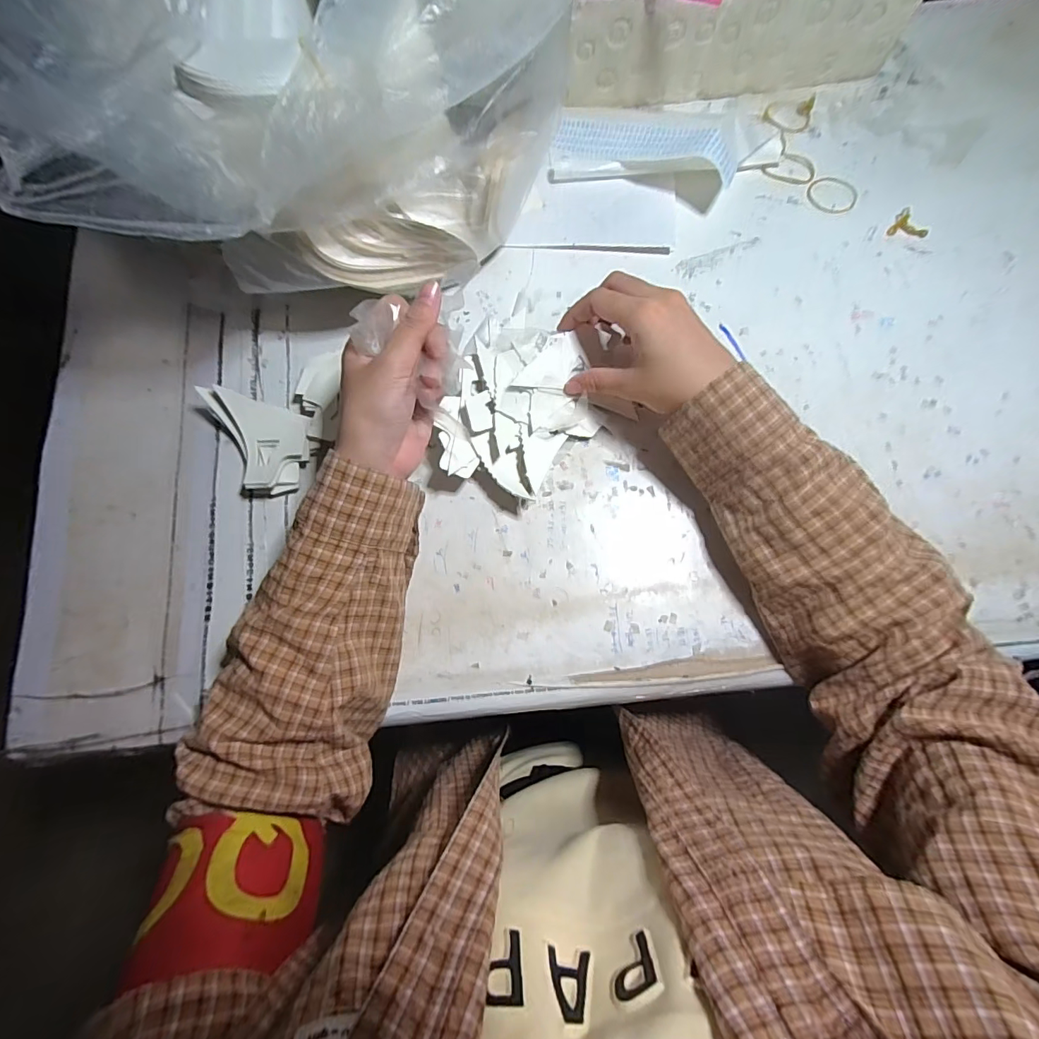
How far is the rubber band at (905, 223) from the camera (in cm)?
40.4
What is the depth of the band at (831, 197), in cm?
41.8
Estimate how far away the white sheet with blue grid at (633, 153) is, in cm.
41.8
